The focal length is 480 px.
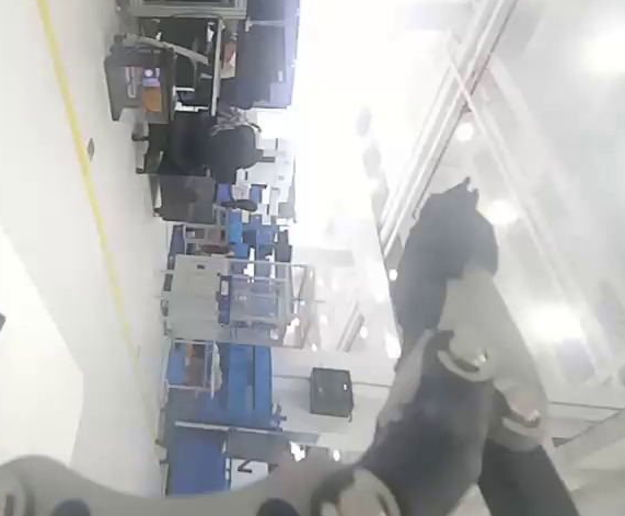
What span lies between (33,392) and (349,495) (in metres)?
0.694

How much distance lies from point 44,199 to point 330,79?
5.125 m

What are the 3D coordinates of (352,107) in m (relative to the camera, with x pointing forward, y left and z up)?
(6.892, -0.486, 2.127)

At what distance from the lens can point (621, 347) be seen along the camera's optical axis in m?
5.195

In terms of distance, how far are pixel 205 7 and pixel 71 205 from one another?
1704 millimetres

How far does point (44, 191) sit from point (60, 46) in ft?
2.363

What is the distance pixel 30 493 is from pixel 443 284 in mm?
84

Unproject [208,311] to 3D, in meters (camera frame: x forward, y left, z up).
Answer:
(5.575, 1.236, -0.579)

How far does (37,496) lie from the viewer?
6.6 centimetres

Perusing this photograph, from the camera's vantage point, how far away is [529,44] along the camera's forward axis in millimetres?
5592

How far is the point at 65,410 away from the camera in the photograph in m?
0.767

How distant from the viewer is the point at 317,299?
6.828m

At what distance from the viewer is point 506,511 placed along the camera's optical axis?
0.324ft

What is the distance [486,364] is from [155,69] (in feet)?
11.613

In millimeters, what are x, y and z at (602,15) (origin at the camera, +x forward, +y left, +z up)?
(4704, -2382, 2142)

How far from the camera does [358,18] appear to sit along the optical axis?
20.393 ft

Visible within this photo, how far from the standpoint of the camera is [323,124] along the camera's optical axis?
674.1 cm

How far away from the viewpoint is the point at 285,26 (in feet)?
11.932
